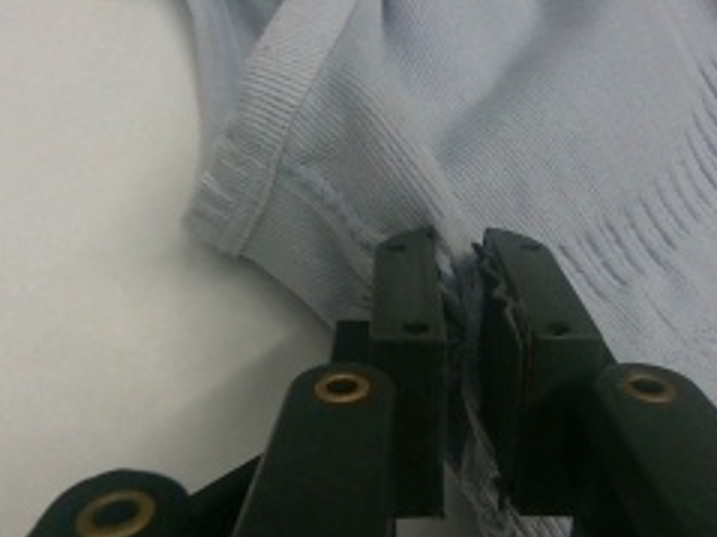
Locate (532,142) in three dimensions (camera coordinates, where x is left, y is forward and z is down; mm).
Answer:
(-45, 166, -33)

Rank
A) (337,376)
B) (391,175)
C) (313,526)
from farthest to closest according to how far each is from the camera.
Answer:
1. (391,175)
2. (337,376)
3. (313,526)

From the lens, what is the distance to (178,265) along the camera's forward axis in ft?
0.515

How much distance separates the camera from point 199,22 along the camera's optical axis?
0.194 m

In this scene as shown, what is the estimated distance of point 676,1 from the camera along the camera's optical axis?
0.202m

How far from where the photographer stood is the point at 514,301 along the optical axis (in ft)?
0.286

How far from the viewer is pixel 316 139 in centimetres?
12.6

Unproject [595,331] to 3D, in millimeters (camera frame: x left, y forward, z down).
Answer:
(-29, 79, 8)

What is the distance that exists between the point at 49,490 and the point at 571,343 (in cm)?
10.3

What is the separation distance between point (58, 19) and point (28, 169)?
61 millimetres

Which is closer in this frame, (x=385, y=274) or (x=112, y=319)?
(x=385, y=274)

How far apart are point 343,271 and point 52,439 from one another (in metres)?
0.066

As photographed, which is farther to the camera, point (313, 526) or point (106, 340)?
point (106, 340)

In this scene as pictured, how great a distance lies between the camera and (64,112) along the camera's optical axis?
180mm

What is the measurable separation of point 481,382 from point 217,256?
0.084 metres

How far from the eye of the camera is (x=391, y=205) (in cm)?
11.9

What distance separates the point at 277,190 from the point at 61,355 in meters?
0.059

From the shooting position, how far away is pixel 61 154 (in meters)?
0.172

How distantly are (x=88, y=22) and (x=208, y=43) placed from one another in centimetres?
4.1

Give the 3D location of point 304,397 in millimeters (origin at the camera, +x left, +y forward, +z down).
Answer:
(6, 72, 14)

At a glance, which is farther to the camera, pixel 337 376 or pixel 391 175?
pixel 391 175

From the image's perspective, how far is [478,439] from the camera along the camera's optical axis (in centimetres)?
9.5

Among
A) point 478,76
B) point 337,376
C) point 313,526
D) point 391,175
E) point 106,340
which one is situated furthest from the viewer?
point 478,76
